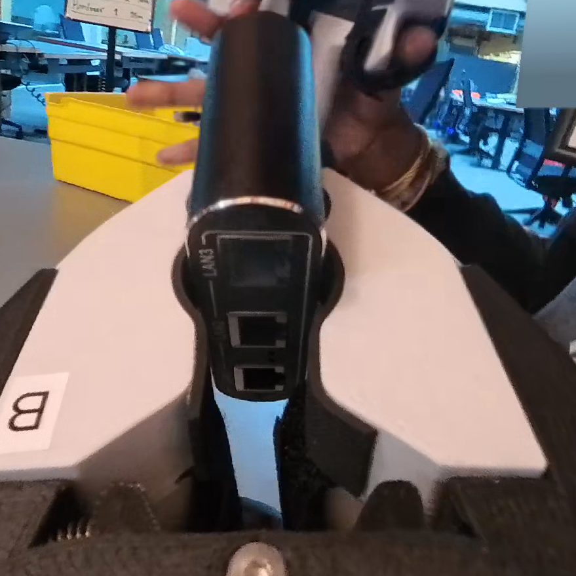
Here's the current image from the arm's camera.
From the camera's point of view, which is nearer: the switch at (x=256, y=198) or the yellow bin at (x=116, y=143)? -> The switch is in front.
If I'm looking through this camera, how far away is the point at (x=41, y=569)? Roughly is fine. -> Depth: 5 cm.
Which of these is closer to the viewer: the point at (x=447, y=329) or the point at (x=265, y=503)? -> That would be the point at (x=447, y=329).
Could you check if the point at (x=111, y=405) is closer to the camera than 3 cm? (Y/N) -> N
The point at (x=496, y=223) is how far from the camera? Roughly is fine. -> The depth is 39 cm.
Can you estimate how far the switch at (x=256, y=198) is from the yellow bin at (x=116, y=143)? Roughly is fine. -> Around 53 cm, point to point.
